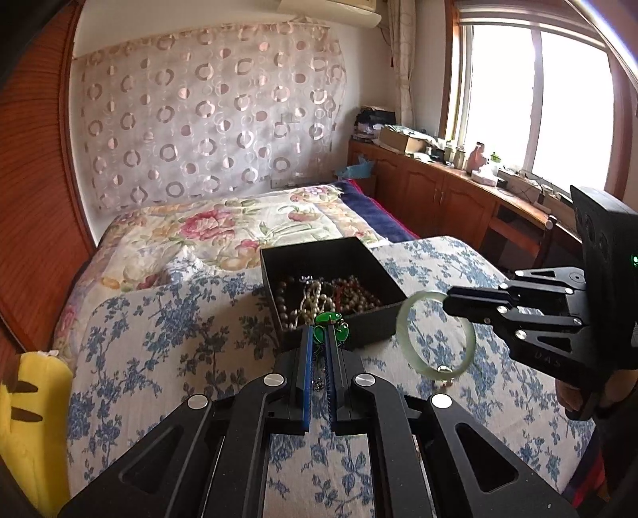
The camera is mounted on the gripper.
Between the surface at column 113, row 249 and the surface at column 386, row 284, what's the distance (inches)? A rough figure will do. 43 in
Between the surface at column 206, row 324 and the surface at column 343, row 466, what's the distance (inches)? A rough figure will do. 8 in
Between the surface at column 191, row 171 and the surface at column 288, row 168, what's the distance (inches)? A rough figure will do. 34 in
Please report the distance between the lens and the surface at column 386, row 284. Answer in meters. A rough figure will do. 0.26 m
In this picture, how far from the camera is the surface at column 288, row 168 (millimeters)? 2025 mm
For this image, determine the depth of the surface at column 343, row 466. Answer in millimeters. 151 mm
